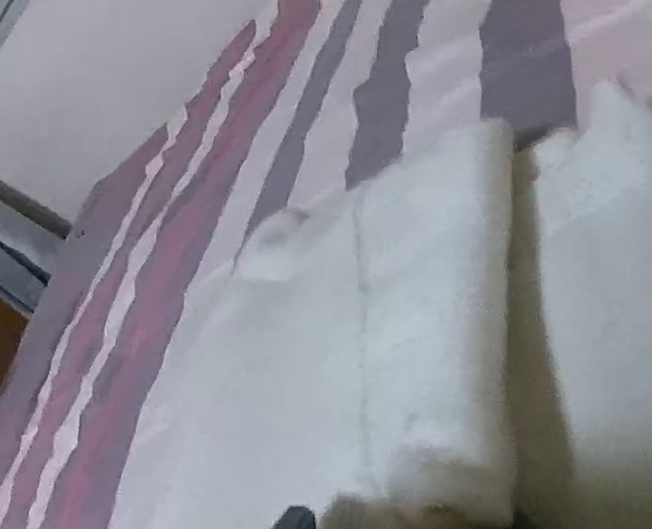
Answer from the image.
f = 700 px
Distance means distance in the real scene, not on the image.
**What distance separates the spot at pixel x=50, y=524 from the spot at pixel x=432, y=27? Tell me briefly.**
roughly 452mm

**the depth at the spot at pixel x=50, y=524? Tell me briefly.**
About 476mm.

**Need the farther of the spot at pixel x=371, y=20 and the spot at pixel x=50, y=207 from the camera. Answer in a sentence.**
The spot at pixel x=50, y=207 is the farther one.

**Could you estimate how far the spot at pixel x=601, y=229 is from the camera? Answer in a sentence.**
I'd say 175mm.

**For this photo, is the spot at pixel x=30, y=47 or the spot at pixel x=160, y=291 closer to the camera? Answer in a sentence.**
The closer one is the spot at pixel x=160, y=291.

**What is the depth value of the spot at pixel x=432, y=27? Tell me briefly.**
Close to 447mm.

**Could you work out the distance between the spot at pixel x=601, y=229 and the spot at pixel x=50, y=207? Tell me briefly.**
Approximately 1568mm.

